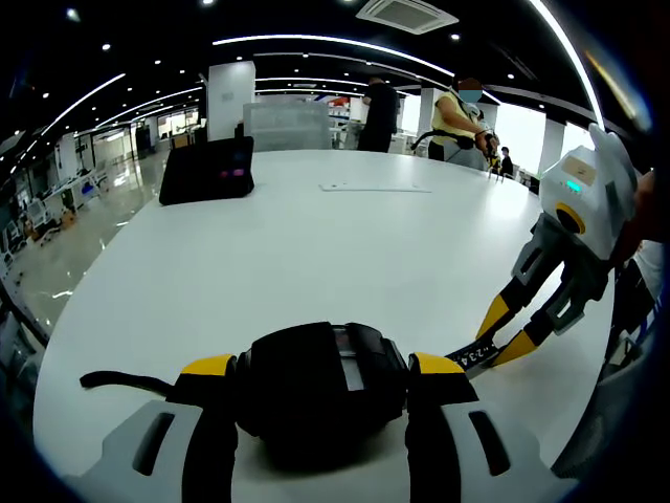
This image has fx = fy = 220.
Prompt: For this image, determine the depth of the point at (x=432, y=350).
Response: 0.173 meters

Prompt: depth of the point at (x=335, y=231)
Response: 0.339 meters

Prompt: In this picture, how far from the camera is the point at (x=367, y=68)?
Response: 4.358 meters

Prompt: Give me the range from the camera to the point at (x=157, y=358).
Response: 0.139 meters

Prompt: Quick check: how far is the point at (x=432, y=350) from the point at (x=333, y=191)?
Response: 0.409 meters

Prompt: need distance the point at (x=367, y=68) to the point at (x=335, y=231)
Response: 6.493 meters

